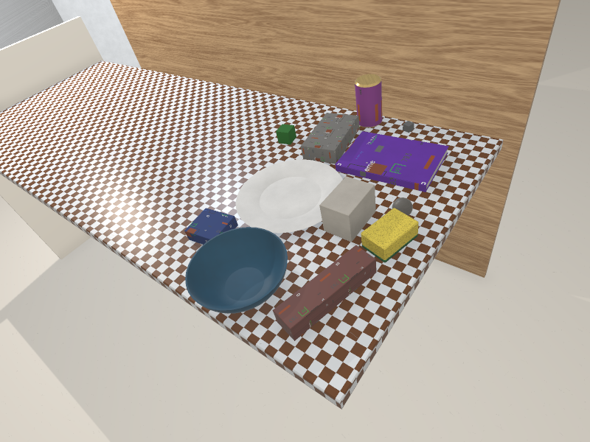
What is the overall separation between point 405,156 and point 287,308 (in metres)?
0.471

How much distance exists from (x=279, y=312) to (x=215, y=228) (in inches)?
10.55

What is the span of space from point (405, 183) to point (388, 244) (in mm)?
204

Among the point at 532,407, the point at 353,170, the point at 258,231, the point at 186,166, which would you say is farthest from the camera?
the point at 532,407

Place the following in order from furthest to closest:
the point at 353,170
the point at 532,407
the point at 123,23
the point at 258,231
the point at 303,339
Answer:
the point at 123,23 → the point at 532,407 → the point at 353,170 → the point at 258,231 → the point at 303,339

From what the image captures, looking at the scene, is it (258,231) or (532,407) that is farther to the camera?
(532,407)

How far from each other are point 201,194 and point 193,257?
0.271 meters

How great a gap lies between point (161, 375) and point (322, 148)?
3.558ft

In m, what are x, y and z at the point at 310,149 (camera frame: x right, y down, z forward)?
(0.037, -0.175, 0.945)

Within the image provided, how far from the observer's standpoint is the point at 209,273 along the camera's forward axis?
2.401ft

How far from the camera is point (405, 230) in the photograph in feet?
2.281

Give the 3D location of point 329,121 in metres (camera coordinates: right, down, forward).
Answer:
(0.090, -0.262, 1.008)

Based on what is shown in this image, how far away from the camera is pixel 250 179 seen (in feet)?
3.057

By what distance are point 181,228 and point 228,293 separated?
24.1 centimetres

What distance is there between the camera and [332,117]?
3.339ft

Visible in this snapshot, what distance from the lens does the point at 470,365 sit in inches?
50.11

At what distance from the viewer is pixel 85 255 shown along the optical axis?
2008mm

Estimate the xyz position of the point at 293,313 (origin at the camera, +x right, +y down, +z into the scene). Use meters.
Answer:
(-0.003, 0.148, 0.615)

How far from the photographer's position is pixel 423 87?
1.134 meters

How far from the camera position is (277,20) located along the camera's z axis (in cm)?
129.9

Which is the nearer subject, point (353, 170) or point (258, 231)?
point (258, 231)

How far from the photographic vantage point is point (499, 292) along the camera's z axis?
144.0 centimetres
